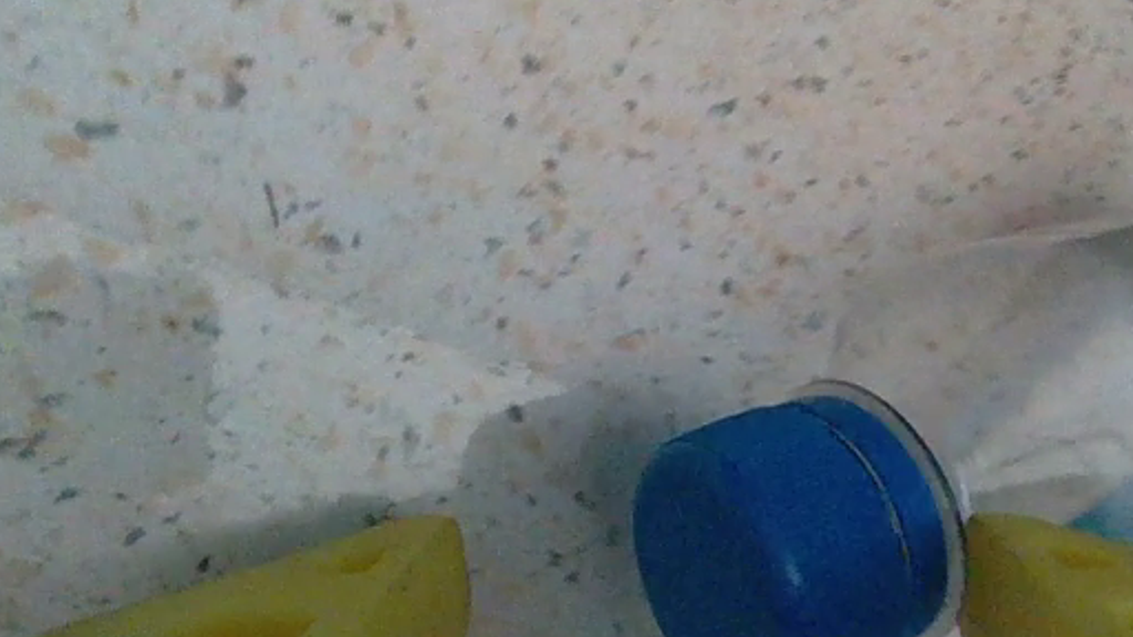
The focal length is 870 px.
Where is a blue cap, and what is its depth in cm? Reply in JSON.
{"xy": [799, 549], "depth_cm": 8.3}
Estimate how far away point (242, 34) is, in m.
0.10
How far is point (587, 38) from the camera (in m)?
0.12
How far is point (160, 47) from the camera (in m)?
0.09
